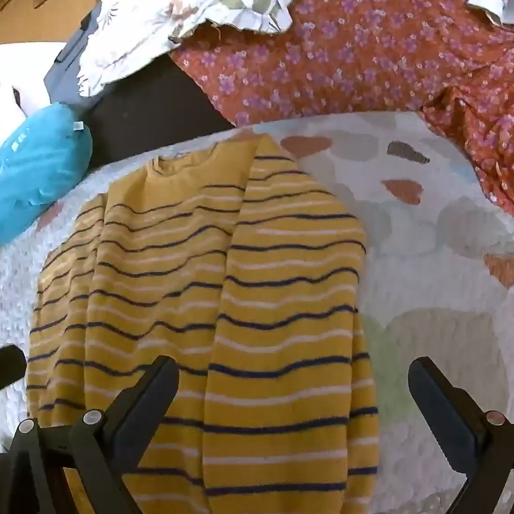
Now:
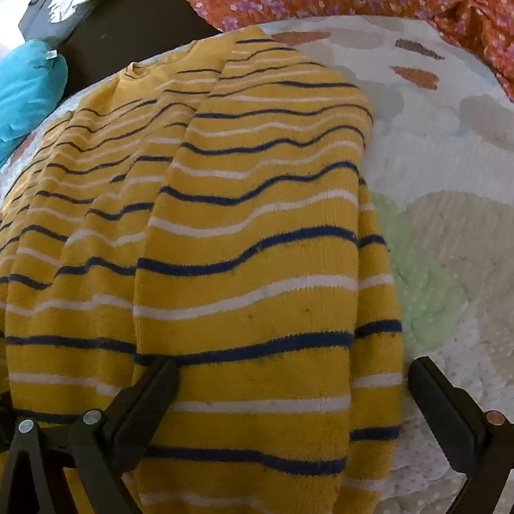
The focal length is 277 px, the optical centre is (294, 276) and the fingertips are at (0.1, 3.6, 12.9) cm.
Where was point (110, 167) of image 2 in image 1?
[159, 276]
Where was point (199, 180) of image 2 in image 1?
[243, 309]
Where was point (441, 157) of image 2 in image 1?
[417, 277]
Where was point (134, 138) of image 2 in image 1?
[176, 250]
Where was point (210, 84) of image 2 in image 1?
[236, 203]
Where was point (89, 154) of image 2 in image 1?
[135, 257]
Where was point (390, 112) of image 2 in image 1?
[380, 236]
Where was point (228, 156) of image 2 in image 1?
[262, 288]
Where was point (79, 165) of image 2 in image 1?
[127, 266]
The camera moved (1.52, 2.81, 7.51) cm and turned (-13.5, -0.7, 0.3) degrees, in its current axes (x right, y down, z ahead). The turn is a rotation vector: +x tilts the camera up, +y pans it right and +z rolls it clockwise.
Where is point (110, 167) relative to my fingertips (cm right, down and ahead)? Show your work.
In image 1: (159, 276)
Lens distortion: too large to triangulate
Estimated depth ≈ 16.6 cm
Right of the camera ≈ -14.2 cm
Down from the camera ≈ -8.4 cm
Offset = (right, down, depth) - fingertips = (-14.2, -8.4, 16.6) - (0.1, 3.6, 12.9) = (-14.3, -12.0, 3.7) cm
Between the fingers? no
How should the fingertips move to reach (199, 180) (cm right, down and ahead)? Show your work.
In image 1: (243, 309)
Lens distortion: too large to triangulate
Estimated depth ≈ 13.7 cm
Right of the camera ≈ -5.2 cm
Down from the camera ≈ -5.2 cm
Offset = (right, down, depth) - fingertips = (-5.2, -5.2, 13.7) - (0.1, 3.6, 12.9) = (-5.3, -8.8, 0.8) cm
Between the fingers? no
